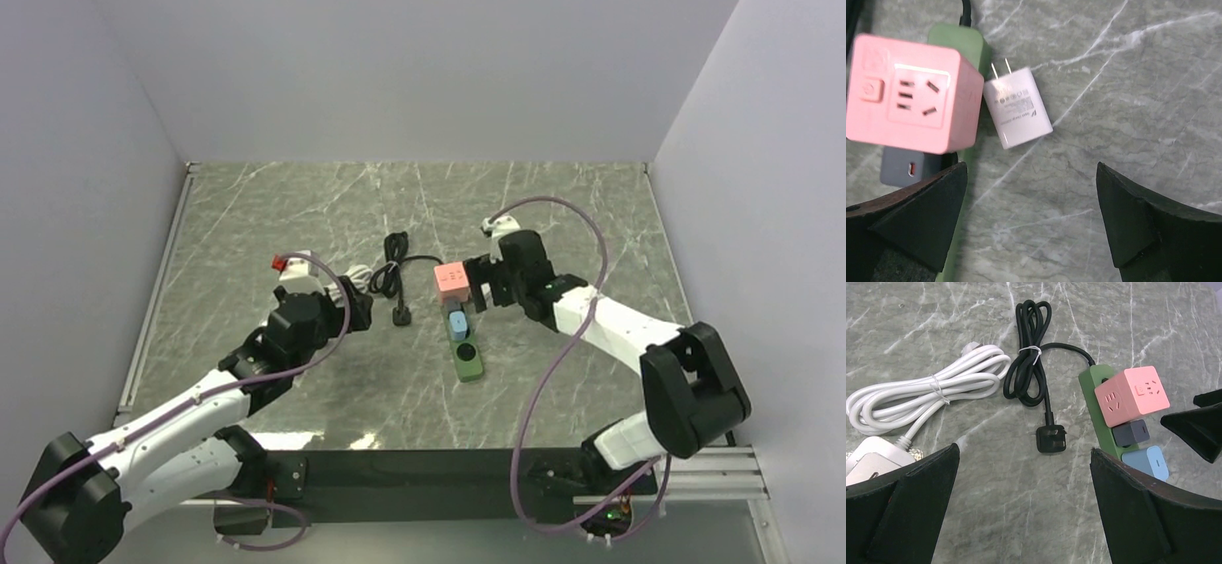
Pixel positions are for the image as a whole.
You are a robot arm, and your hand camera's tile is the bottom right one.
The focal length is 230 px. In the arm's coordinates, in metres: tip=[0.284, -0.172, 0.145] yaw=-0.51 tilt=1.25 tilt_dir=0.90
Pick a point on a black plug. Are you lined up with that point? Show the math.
Black plug: pixel (1052, 439)
Going straight down, the gripper lands at: (979, 473)
Offset right in the image ~ 0.083 m
Offset up in the image ~ 0.045 m
Image right, in the arm's axes = (cos(yaw), sin(yaw)) = (cos(-0.51), sin(-0.51)) = (0.873, -0.488)
Image up, in the arm's axes = (-sin(yaw), cos(yaw)) = (0.488, 0.873)
Move = offset right * image right + offset up * image up = 0.083 * (0.873, -0.488) + 0.045 * (0.488, 0.873) = (0.094, -0.001) m
Target = tip + move = (0.284, -0.172) + (0.094, -0.001) = (0.378, -0.173) m
Length of the move = sqrt(0.094**2 + (-0.001)**2) = 0.094 m
Lined up (within 0.02 m)? 0.094 >= 0.02, so no
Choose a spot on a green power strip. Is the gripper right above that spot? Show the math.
Green power strip: pixel (1096, 382)
Going straight down, the gripper lands at: (979, 473)
Offset right in the image ~ 0.149 m
Offset up in the image ~ 0.136 m
Image right, in the arm's axes = (cos(yaw), sin(yaw)) = (cos(-0.51), sin(-0.51)) = (0.873, -0.488)
Image up, in the arm's axes = (-sin(yaw), cos(yaw)) = (0.488, 0.873)
Move = offset right * image right + offset up * image up = 0.149 * (0.873, -0.488) + 0.136 * (0.488, 0.873) = (0.196, 0.046) m
Target = tip + move = (0.284, -0.172) + (0.196, 0.046) = (0.480, -0.126) m
Length of the move = sqrt(0.196**2 + 0.046**2) = 0.201 m
Lined up (within 0.02 m)? 0.201 >= 0.02, so no
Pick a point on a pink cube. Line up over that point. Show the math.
Pink cube: pixel (1132, 396)
Going straight down, the gripper lands at: (979, 473)
Offset right in the image ~ 0.152 m
Offset up in the image ~ 0.089 m
Image right, in the arm's axes = (cos(yaw), sin(yaw)) = (cos(-0.51), sin(-0.51)) = (0.873, -0.488)
Image up, in the arm's axes = (-sin(yaw), cos(yaw)) = (0.488, 0.873)
Move = offset right * image right + offset up * image up = 0.152 * (0.873, -0.488) + 0.089 * (0.488, 0.873) = (0.176, 0.004) m
Target = tip + move = (0.284, -0.172) + (0.176, 0.004) = (0.460, -0.168) m
Length of the move = sqrt(0.176**2 + 0.004**2) = 0.176 m
Lined up before moving (within 0.02 m)? 0.176 >= 0.02, so no
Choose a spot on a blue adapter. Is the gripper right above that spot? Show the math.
Blue adapter: pixel (1148, 461)
Going straight down, the gripper lands at: (979, 473)
Offset right in the image ~ 0.186 m
Offset up in the image ~ 0.018 m
Image right, in the arm's axes = (cos(yaw), sin(yaw)) = (cos(-0.51), sin(-0.51)) = (0.873, -0.488)
Image up, in the arm's axes = (-sin(yaw), cos(yaw)) = (0.488, 0.873)
Move = offset right * image right + offset up * image up = 0.186 * (0.873, -0.488) + 0.018 * (0.488, 0.873) = (0.171, -0.075) m
Target = tip + move = (0.284, -0.172) + (0.171, -0.075) = (0.455, -0.247) m
Length of the move = sqrt(0.171**2 + (-0.075)**2) = 0.187 m
Lined up (within 0.02 m)? 0.187 >= 0.02, so no
